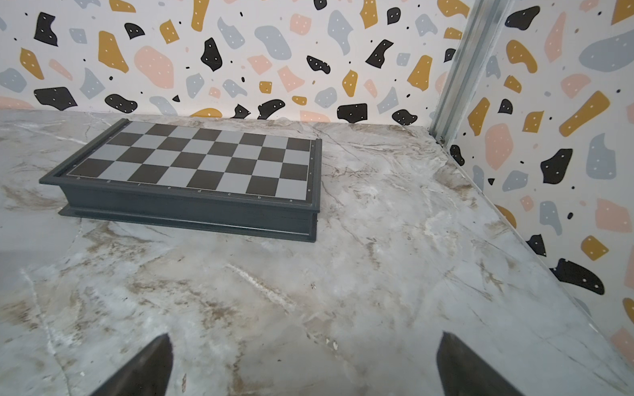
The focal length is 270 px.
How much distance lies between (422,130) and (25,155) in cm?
55.3

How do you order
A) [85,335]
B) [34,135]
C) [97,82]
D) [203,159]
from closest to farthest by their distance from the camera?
[85,335], [203,159], [34,135], [97,82]

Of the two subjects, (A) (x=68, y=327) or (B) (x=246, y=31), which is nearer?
(A) (x=68, y=327)

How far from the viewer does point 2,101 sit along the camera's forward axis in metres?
0.42

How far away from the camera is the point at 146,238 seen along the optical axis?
0.787 ft

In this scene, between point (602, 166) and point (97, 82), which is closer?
point (602, 166)

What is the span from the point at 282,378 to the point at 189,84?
0.42m

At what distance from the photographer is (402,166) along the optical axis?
374 mm

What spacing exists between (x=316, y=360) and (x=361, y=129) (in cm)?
34.4

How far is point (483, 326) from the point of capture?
0.21 metres

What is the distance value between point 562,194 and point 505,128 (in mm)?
113

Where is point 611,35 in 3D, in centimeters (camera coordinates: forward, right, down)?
(28.0, 29.4, -15.2)

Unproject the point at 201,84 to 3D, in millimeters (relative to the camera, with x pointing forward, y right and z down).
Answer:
(433, -190, -173)

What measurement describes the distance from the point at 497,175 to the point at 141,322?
18.04 inches

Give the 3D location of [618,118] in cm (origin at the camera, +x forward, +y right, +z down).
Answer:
(27.4, 29.3, -7.2)

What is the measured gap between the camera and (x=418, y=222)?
11.60 inches

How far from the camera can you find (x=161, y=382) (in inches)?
3.42

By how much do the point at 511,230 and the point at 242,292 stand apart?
284mm

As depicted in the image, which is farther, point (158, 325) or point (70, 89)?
point (70, 89)

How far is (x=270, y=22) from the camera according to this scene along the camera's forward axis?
0.39m

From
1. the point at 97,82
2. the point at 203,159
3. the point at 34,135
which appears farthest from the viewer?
the point at 97,82

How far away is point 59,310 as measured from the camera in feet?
0.61

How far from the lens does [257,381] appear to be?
16.9cm
